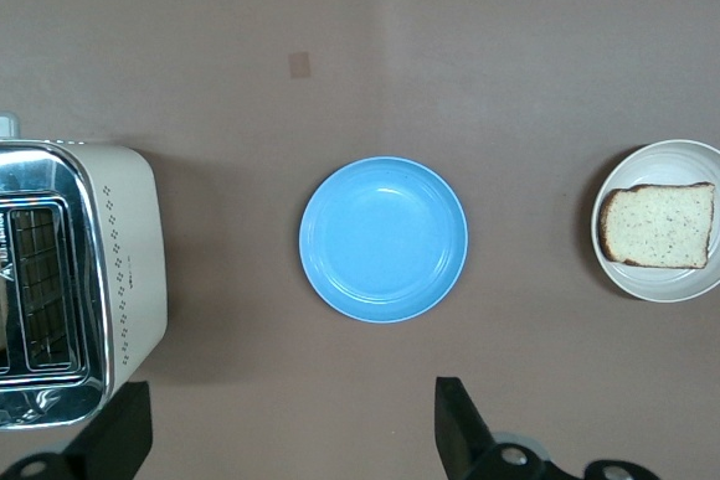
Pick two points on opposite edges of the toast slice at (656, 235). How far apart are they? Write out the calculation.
Physical size ≈ 10.0 cm
Edge pixels: (656, 185), (656, 267)
Size in pixels = 267 − 185 = 82 px
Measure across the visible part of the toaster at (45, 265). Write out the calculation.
Physical size ≈ 24.8 cm
Edge pixels: (40, 140), (53, 425)
Size in pixels = √((53 − 40)² + (425 − 140)²) = 285 px
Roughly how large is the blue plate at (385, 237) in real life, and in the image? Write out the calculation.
Physical size ≈ 19.9 cm
Edge pixels: (299, 239), (467, 239)
Size in pixels = 467 − 299 = 168 px
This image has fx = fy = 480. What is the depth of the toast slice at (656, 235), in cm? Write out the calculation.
Depth = focal length × physical size ÷ size in pixels = 480 × 10.0 ÷ 82 = 58.5 cm
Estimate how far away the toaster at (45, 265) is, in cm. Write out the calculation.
Depth = focal length × physical size ÷ size in pixels = 480 × 24.8 ÷ 285 = 41.8 cm
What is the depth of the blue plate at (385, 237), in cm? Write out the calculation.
Depth = focal length × physical size ÷ size in pixels = 480 × 19.9 ÷ 168 = 56.9 cm
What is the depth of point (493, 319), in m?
0.603
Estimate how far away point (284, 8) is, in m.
0.554
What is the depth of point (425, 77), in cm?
56.8
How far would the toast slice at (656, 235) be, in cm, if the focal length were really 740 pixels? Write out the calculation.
Depth = focal length × physical size ÷ size in pixels = 740 × 10.0 ÷ 82 = 90.2 cm
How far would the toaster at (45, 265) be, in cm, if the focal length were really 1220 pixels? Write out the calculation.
Depth = focal length × physical size ÷ size in pixels = 1220 × 24.8 ÷ 285 = 106.2 cm
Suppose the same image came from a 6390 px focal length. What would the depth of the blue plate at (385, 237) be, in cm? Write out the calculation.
Depth = focal length × physical size ÷ size in pixels = 6390 × 19.9 ÷ 168 = 756.9 cm
